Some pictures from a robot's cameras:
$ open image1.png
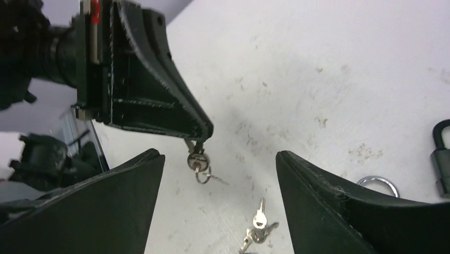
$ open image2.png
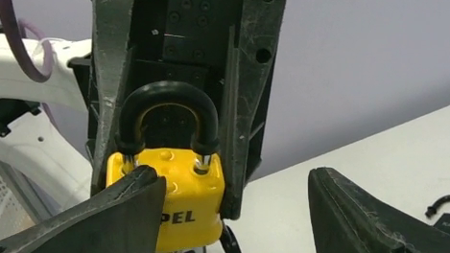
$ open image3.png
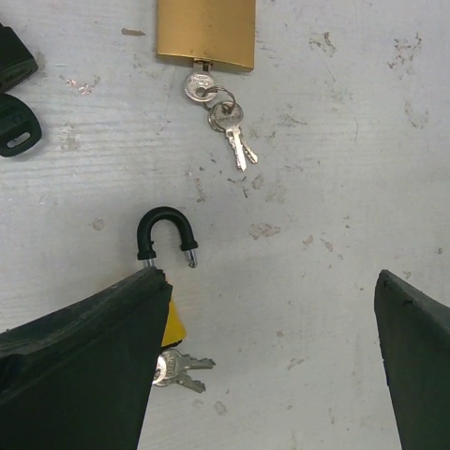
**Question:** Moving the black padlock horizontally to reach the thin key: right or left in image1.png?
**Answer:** left

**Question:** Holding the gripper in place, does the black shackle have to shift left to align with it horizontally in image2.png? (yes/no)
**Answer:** No.

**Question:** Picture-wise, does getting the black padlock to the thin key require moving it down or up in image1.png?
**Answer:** down

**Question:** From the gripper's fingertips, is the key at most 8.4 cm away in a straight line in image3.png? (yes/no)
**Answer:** No.

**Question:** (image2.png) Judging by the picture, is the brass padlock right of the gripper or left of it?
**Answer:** left

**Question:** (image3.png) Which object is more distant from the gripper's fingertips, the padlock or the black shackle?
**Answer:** padlock

